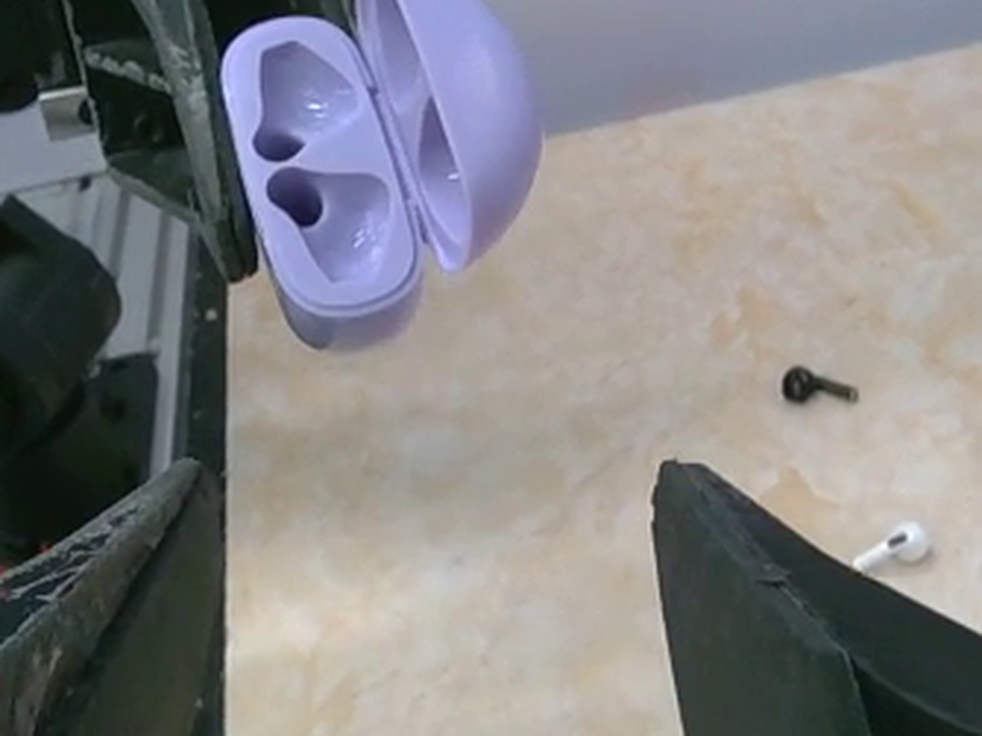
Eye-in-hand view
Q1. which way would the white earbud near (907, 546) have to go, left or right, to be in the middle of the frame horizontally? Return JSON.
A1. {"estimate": "left"}

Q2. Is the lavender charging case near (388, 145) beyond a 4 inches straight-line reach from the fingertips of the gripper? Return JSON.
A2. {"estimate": false}

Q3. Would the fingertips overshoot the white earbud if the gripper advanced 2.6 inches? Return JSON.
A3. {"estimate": false}

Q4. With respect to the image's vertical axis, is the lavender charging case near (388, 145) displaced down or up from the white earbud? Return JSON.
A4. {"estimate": "up"}

